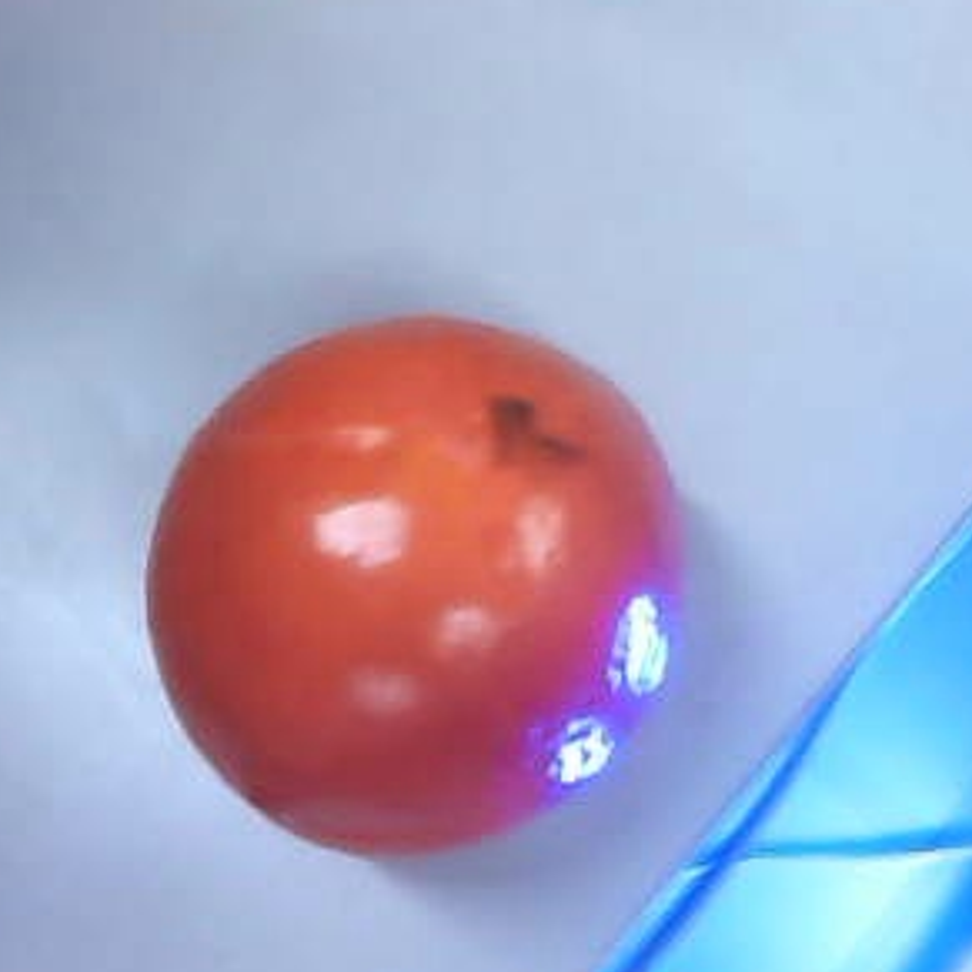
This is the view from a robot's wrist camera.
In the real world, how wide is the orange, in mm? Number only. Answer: 74
